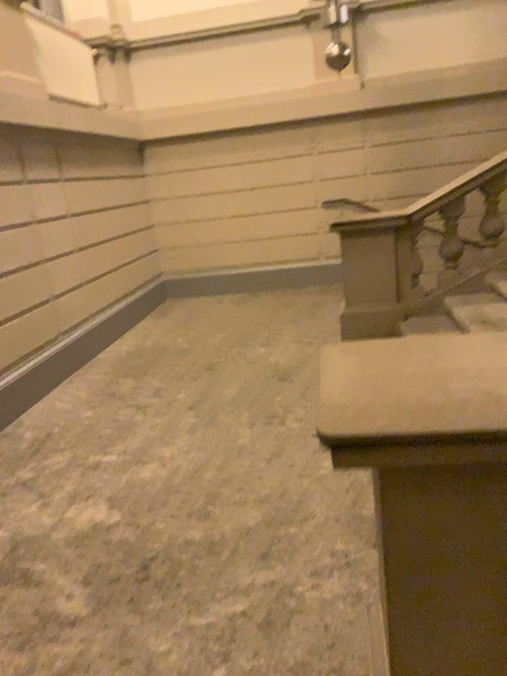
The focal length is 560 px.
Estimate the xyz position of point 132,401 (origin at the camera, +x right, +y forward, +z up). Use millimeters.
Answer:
(-800, 3738, -471)

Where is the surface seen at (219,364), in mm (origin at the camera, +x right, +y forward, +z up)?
(-249, 4227, -255)

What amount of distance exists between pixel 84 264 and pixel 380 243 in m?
2.54

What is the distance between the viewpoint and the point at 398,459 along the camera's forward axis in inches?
39.2

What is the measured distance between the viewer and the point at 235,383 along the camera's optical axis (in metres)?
3.83

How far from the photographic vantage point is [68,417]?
3619mm

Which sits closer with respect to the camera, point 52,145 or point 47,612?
point 47,612

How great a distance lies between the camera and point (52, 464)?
301cm

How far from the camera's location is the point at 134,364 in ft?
14.7

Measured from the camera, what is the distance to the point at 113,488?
2684mm

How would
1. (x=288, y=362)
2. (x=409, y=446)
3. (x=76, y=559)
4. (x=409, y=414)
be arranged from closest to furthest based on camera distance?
(x=409, y=414) → (x=409, y=446) → (x=76, y=559) → (x=288, y=362)

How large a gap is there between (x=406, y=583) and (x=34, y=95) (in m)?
4.40

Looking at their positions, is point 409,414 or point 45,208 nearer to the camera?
point 409,414

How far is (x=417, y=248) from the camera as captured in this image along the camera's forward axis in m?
4.34

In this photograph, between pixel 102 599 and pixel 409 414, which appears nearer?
pixel 409 414

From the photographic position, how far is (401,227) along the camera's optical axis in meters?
4.29

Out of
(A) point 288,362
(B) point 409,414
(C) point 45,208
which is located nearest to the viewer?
(B) point 409,414

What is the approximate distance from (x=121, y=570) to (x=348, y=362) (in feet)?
4.72

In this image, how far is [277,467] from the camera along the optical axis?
8.81 feet

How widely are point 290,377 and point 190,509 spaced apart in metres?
1.53

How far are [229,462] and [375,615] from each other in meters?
1.27

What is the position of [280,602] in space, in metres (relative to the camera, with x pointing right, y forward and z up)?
(0.09, 1.85, -0.89)

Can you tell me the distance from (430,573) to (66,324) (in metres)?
4.06
